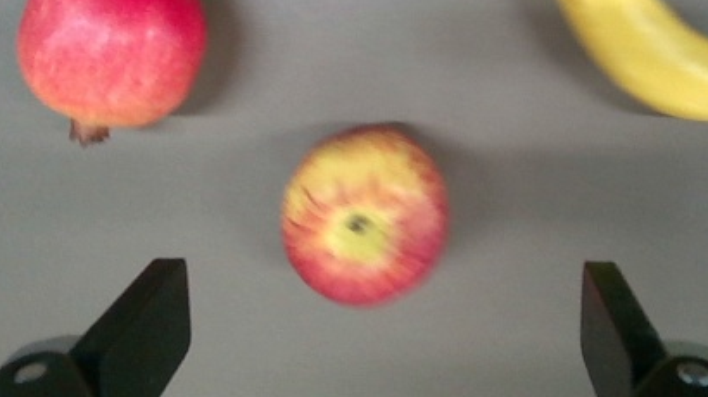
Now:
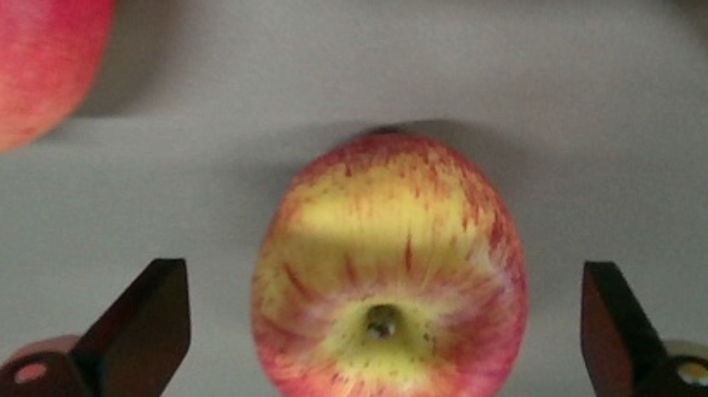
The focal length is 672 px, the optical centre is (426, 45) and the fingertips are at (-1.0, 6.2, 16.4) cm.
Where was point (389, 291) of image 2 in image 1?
[363, 203]
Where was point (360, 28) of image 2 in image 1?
[354, 63]
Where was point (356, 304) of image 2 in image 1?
[343, 211]
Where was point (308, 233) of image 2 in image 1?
[317, 170]
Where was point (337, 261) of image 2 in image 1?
[334, 185]
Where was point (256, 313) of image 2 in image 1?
[285, 218]
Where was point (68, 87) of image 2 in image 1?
[184, 86]
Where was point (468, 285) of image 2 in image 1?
[410, 204]
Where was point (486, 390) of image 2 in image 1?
[419, 269]
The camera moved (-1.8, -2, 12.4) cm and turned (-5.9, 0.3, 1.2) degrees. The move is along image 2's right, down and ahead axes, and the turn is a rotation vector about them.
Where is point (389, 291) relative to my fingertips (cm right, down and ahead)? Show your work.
In image 1: (363, 203)
Lens distortion: small
Without the rotation = (363, 203) rotated by (5.9, -0.3, -1.2) degrees = (363, 133)
Disparity in y = 133 - 291 = -158 px
Pixels from centre = 133 - 45 = 88 px
Depth = (focal length * move down - pixels from centre * move ahead) / disparity = (672 * (-2) - 88 * 12.4) / (-158) = (-1344 - 1091.2) / (-158) = -2435.2 / (-158) = 15.4 cm
Right of the camera = (x - centre x) * depth / focal length = (389 - 426) * 15.4 / 672 = -0.8 cm
Down from the camera = (y - centre y) * depth / focal length = (291 - 45) * 15.4 / 672 = 5.6 cm
Offset = (right, down, depth) - fingertips = (-0.8, 5.6, 15.4) - (-1.0, 6.2, 16.4) = (0.2, -0.6, -1.0) cm
Between the fingers? yes
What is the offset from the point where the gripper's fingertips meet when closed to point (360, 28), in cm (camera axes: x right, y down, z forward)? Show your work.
In image 1: (354, 63)
Lens distortion: small
Without the rotation = (354, 63) rotated by (5.9, -0.3, -1.2) degrees = (350, -5)
Disparity in y = -5 - 28 = -33 px
Pixels from centre = -5 - 45 = -50 px
Depth = (focal length * move down - pixels from centre * move ahead) / disparity = (672 * (-2) - (-50) * 12.4) / (-33) = (-1344 - (-620)) / (-33) = -724 / (-33) = 21.9 cm
Right of the camera = (x - centre x) * depth / focal length = (360 - 426) * 21.9 / 672 = -2.2 cm
Down from the camera = (y - centre y) * depth / focal length = (28 - 45) * 21.9 / 672 = -0.6 cm
Offset = (right, down, depth) - fingertips = (-2.2, -0.6, 21.9) - (-1.0, 6.2, 16.4) = (-1.2, -6.8, 5.5) cm
Between the fingers? no
